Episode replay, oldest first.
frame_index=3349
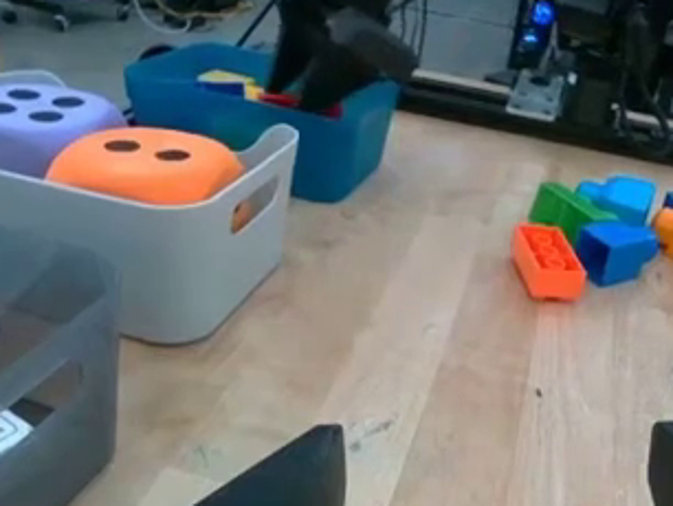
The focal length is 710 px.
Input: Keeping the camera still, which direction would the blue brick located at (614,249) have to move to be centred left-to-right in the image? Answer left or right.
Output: Left.
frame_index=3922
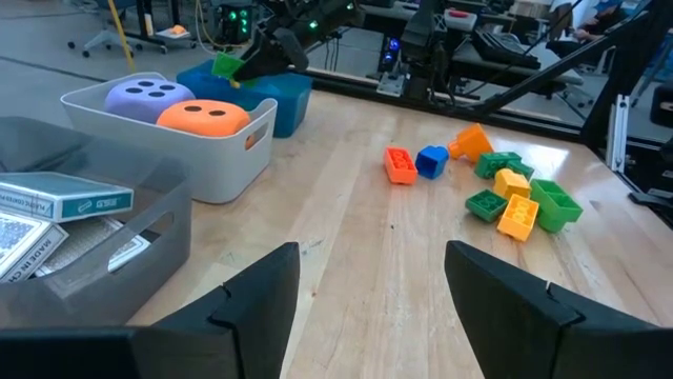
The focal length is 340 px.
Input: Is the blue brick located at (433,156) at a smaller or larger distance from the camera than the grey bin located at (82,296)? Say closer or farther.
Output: Farther.
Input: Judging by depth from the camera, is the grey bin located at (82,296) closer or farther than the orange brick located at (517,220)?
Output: Closer.
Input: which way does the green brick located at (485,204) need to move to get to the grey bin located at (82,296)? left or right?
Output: Left.
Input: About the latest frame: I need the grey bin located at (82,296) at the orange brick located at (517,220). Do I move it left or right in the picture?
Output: Right.
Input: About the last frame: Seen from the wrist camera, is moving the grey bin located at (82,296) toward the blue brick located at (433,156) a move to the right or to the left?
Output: Right.
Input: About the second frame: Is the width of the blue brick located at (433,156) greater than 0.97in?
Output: Yes.
